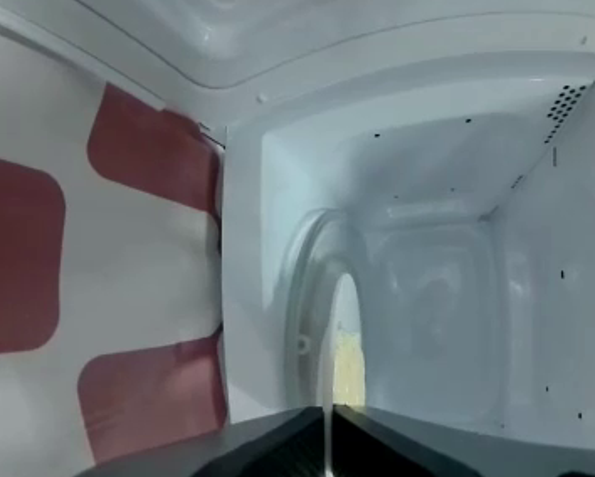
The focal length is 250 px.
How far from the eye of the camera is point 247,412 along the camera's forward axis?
0.365 feet

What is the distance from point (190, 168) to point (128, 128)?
0.139 ft

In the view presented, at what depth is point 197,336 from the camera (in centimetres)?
13.4

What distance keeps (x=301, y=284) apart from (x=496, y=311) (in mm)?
278

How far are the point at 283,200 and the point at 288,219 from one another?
12 millimetres

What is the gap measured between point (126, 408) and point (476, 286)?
0.368 m

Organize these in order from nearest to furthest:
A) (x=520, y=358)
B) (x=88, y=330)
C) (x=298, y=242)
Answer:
(x=88, y=330)
(x=298, y=242)
(x=520, y=358)

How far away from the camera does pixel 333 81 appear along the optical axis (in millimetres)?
112

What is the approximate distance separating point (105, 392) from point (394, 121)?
0.193 m

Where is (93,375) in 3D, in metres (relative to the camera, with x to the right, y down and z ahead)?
(-0.089, 0.054, 0.084)

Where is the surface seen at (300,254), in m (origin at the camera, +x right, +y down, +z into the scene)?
(0.002, 0.010, 0.160)

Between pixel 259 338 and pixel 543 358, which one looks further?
pixel 543 358

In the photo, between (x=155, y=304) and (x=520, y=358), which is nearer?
(x=155, y=304)

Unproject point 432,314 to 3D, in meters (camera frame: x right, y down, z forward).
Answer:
(0.182, 0.099, 0.302)

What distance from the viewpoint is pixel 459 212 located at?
283 mm

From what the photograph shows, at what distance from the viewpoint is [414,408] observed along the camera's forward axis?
11.05 inches

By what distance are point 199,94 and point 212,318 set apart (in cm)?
12.3

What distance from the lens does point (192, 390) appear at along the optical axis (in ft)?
0.401

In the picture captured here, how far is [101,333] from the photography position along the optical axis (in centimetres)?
9.2

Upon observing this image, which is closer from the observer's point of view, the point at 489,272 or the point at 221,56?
the point at 221,56

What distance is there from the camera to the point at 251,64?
0.107 m

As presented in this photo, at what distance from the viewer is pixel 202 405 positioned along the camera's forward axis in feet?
0.409

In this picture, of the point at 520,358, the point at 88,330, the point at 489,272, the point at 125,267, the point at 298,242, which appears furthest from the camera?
the point at 489,272
